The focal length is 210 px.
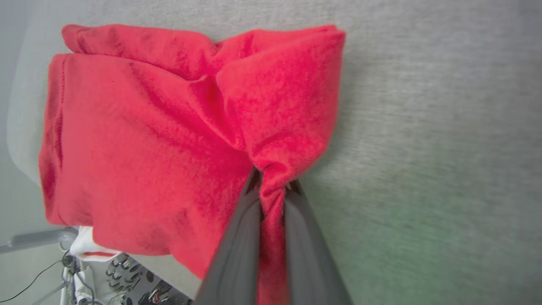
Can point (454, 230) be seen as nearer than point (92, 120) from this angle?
Yes

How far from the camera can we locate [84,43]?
156 mm

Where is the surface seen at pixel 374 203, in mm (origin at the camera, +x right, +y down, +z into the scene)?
(48, 24, 94)

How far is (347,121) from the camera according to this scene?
3.85 inches

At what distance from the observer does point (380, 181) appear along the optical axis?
0.09m

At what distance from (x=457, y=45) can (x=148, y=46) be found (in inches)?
6.58

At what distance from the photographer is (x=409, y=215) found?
0.288 feet

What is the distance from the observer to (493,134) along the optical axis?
76 mm

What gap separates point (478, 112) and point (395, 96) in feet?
0.10

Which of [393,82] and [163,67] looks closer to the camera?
[393,82]

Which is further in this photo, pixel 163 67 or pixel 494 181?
pixel 163 67

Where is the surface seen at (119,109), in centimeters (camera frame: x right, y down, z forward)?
(-9.9, -2.7, 13.4)

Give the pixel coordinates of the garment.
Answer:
[140, 127]

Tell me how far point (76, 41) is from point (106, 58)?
0.152ft

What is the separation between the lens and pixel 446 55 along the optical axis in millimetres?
82

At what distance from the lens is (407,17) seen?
8.9 cm

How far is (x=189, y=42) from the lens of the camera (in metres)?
0.12
